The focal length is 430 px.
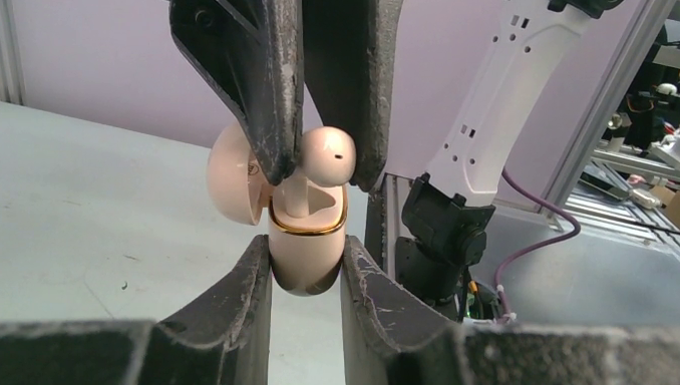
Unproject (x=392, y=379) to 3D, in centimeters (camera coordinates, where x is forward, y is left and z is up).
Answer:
(5.5, -0.7, -2.4)

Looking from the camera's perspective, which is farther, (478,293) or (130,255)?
(478,293)

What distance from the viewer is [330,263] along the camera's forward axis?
0.12 m

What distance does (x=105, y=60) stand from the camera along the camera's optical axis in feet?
2.47

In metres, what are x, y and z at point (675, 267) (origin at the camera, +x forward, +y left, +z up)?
(0.738, -0.555, -0.124)

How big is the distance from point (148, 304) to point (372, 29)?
1.345 ft

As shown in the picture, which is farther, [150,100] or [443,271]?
[150,100]

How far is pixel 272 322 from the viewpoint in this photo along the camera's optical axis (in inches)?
17.66

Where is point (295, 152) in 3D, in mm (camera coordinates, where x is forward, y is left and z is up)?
(101, 11, 9)

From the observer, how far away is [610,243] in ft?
2.51

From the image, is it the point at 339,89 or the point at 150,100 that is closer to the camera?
the point at 339,89

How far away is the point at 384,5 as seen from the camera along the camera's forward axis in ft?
0.37

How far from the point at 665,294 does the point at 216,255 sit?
64.9cm

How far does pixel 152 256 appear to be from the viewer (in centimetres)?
49.4

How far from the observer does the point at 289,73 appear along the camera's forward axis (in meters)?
0.10

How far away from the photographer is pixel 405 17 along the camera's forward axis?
0.68m

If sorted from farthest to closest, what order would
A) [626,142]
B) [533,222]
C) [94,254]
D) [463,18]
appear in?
1. [626,142]
2. [533,222]
3. [463,18]
4. [94,254]

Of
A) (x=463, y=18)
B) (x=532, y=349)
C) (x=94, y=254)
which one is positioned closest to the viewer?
(x=532, y=349)

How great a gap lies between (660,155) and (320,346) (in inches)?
49.56

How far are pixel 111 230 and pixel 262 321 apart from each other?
0.50m

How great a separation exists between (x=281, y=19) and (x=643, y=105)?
4.760 ft

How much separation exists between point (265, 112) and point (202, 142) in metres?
0.75

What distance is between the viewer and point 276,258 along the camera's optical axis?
12.2 centimetres
